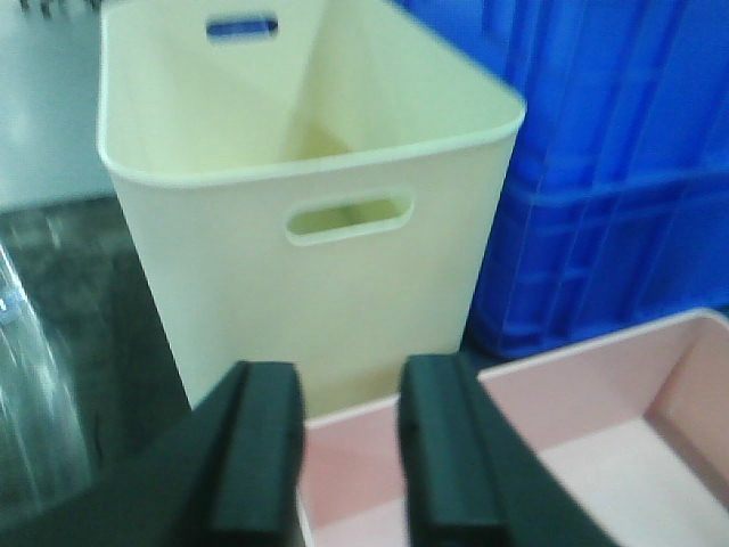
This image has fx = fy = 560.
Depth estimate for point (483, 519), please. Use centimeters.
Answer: 6.7 centimeters
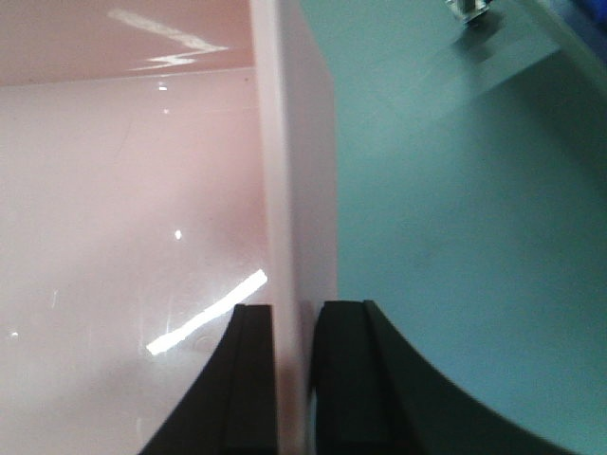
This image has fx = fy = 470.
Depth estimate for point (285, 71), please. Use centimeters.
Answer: 10.2 centimeters
